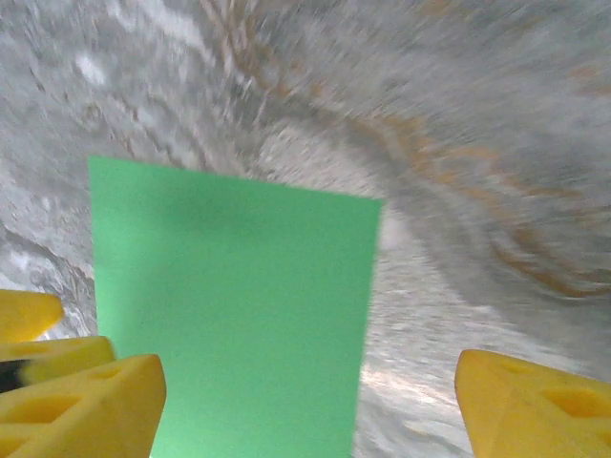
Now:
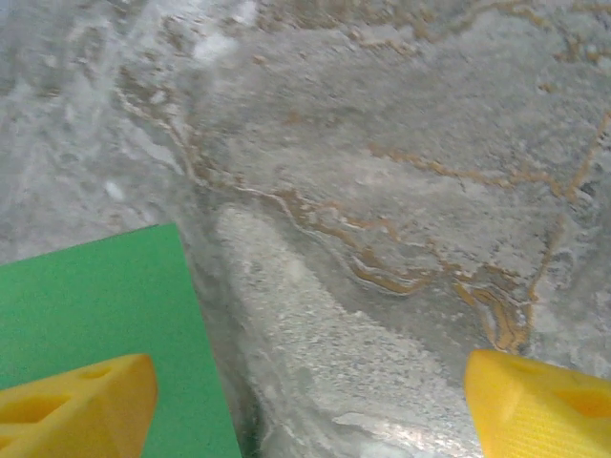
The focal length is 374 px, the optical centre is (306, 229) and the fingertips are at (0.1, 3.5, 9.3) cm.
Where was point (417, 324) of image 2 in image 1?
[583, 343]
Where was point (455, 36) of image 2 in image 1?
out of view
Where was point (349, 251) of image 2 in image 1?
[494, 225]
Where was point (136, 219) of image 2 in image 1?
[127, 119]
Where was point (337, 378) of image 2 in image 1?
[424, 378]
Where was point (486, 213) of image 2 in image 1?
out of view
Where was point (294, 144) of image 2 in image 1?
[429, 49]
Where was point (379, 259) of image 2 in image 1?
[544, 244]
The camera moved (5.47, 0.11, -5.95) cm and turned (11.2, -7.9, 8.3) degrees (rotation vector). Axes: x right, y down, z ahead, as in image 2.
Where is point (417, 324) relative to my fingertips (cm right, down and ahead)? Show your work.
Same point in image 1: (583, 343)
Lens distortion: small
Corrected for the turn = (583, 343) rotated by (-11.2, 7.9, -8.3) degrees = (724, 395)
Shift in x = 724 - 417 = 307 px
Pixels from centre = 724 - 306 = 418 px
Depth = (focal length * move right - pixels from centre * move ahead) / shift = (374 * 5.47 - 418 * (-5.95)) / 307 = (2045.78 - (-2487.1)) / 307 = 4532.88 / 307 = 14.8 cm
Right of the camera = (x - centre x) * depth / focal length = (417 - 306) * 14.8 / 374 = 4.4 cm
Down from the camera = (y - centre y) * depth / focal length = (324 - 229) * 14.8 / 374 = 3.8 cm
From the fingertips = (right, down, depth) - fingertips = (4.4, 3.8, 14.8) - (0.1, 3.5, 9.3) = (4.3, 0.3, 5.5) cm
If I closed now, would that point be between the fingertips? no
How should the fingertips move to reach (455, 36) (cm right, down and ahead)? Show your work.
Same point in image 1: out of view, so can't triangulate
Depth by eye ≈ 12.9 cm
Right of the camera = (x - centre x) * depth / focal length = (455 - 306) * 12.9 / 374 = 5.1 cm
Down from the camera = (y - centre y) * depth / focal length = (36 - 229) * 12.9 / 374 = -6.7 cm
From the fingertips = (right, down, depth) - fingertips = (5.1, -6.7, 12.9) - (0.1, 3.5, 9.3) = (5.0, -10.2, 3.6) cm
If I closed now, would that point be between the fingertips? no
